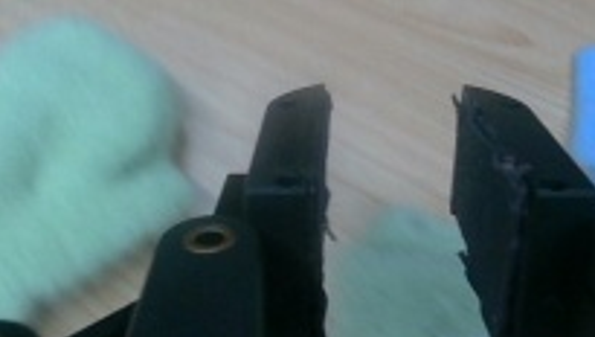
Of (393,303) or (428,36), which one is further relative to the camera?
(428,36)

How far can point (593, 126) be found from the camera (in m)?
0.217

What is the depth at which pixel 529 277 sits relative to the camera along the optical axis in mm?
74

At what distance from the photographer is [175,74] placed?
229 mm

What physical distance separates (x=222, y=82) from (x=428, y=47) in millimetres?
81

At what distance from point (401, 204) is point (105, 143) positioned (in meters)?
0.094

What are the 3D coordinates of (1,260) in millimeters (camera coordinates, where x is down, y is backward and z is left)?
(24, -174, 78)

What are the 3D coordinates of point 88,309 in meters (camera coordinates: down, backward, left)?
(0.039, -0.186, 0.059)

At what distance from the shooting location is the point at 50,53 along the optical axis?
20.2 cm

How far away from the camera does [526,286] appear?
74 millimetres

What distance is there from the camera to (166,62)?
0.761 ft

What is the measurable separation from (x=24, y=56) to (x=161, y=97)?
0.048 metres

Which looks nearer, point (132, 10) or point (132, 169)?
point (132, 169)

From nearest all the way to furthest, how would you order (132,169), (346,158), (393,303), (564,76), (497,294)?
(497,294)
(393,303)
(132,169)
(346,158)
(564,76)

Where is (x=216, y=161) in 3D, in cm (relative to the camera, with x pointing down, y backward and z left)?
(-0.3, -21.2, 2.7)

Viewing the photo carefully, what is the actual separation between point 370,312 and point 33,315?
0.088 m

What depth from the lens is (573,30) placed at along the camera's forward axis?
9.79 inches

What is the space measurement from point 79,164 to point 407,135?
107 mm

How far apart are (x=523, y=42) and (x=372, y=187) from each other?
0.304 feet

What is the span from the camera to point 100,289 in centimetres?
18.9

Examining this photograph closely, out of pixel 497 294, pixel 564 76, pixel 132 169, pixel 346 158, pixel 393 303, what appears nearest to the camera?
pixel 497 294

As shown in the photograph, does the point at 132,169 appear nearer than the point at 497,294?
No

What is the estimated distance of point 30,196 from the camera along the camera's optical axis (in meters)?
0.185
